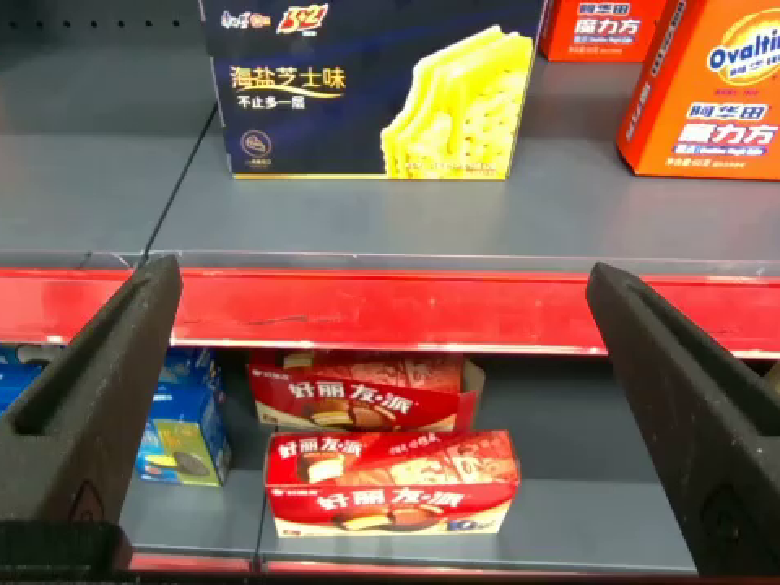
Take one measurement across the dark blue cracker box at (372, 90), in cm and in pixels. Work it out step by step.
True span ≈ 16.9 cm
Edges: (215, 90), (525, 90)
Apparent span = 525 - 215 = 310 px
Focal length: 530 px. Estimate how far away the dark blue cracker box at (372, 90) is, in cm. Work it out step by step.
Depth = focal length * true span / apparent span = 530 * 16.9 / 310 = 28.9 cm
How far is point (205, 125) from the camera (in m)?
0.378
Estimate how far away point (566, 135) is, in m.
0.361
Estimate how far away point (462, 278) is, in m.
0.261
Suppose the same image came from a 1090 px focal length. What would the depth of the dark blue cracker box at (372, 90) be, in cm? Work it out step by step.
Depth = focal length * true span / apparent span = 1090 * 16.9 / 310 = 59.4 cm
